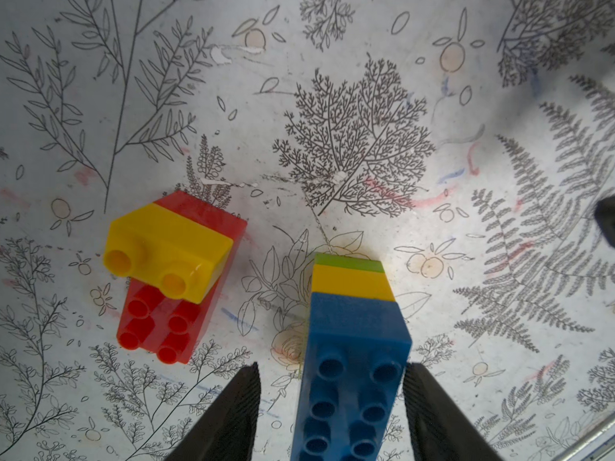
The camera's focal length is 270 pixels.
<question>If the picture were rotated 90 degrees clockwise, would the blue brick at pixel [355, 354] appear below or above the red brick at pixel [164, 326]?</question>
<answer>below</answer>
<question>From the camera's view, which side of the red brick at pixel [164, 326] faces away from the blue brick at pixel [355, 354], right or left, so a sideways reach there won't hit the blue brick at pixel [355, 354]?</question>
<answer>left</answer>
